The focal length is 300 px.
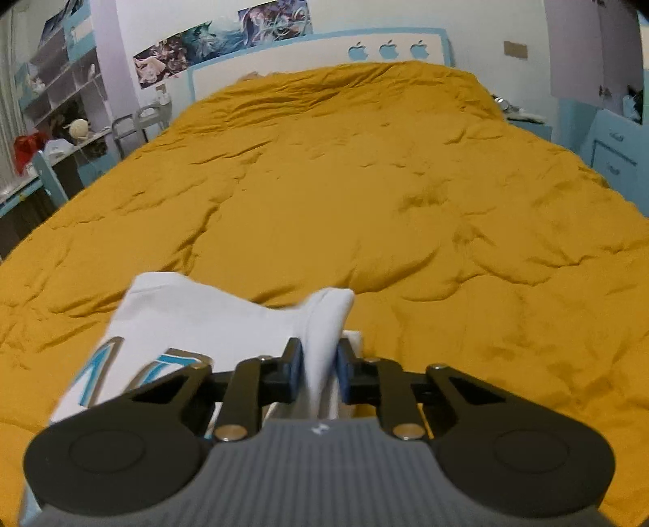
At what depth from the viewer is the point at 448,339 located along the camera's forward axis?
199 millimetres

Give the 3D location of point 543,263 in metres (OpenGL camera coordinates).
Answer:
(0.222, 0.012, -0.247)

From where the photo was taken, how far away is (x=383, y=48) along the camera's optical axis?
4.537 feet

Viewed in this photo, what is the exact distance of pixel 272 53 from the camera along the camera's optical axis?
1.476 metres

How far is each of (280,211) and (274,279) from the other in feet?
0.549

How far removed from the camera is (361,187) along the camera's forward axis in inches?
17.74

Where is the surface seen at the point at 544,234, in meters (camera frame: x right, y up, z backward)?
(0.254, 0.046, -0.279)

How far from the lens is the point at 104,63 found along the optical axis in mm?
1332

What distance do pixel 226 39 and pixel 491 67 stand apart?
1.676 m

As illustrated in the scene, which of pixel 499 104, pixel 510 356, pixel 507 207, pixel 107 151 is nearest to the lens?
pixel 510 356

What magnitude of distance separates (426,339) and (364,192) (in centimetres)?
28.1

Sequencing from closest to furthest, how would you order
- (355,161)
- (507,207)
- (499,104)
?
(507,207), (355,161), (499,104)

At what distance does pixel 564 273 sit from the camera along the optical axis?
225 millimetres

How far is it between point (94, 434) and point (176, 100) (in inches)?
90.61

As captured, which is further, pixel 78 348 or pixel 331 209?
pixel 331 209

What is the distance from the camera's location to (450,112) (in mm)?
985

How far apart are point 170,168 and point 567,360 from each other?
1.080 m

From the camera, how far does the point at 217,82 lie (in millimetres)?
1609

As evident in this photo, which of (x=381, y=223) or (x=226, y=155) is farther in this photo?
(x=226, y=155)

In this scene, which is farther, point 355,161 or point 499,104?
point 499,104

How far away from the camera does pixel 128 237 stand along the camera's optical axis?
1.577 feet

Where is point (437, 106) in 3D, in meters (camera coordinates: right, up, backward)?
(0.471, 0.690, -1.046)

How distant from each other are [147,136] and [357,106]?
141.8 cm
